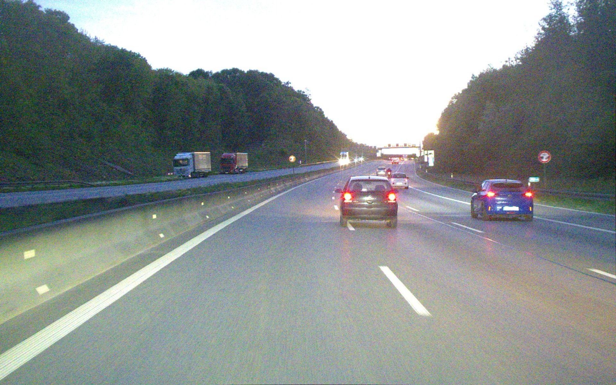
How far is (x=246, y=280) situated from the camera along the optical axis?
15.7 metres

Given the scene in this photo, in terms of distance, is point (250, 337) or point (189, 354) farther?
point (250, 337)

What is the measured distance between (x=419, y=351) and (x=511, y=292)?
17.0 ft

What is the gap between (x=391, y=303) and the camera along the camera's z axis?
43.1 feet

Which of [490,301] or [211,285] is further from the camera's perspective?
[211,285]

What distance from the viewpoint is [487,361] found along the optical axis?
9083 mm

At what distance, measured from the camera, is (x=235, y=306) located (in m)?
12.6

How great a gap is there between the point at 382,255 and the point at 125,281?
22.3 ft

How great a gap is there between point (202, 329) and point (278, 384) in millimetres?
2786

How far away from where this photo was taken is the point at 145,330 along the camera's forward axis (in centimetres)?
1065

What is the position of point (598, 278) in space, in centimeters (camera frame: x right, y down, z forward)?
(447, 136, 1680)

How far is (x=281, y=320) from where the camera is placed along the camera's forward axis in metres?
11.7

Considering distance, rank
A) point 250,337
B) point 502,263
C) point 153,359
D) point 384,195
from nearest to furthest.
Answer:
point 153,359
point 250,337
point 502,263
point 384,195

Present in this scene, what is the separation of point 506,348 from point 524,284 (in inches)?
239

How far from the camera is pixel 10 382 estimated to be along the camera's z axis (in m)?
7.99

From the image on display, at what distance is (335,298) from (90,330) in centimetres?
383

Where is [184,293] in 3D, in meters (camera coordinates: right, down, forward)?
(-1.52, 1.32, 13.86)

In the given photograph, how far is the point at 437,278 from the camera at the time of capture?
53.5 feet

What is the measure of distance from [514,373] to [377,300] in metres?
4.95

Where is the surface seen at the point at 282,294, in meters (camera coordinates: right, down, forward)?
(-0.30, 1.33, 14.00)

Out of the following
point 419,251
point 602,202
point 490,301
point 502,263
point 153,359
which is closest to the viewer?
point 153,359

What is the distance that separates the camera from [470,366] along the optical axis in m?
8.89

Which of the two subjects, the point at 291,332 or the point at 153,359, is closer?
the point at 153,359
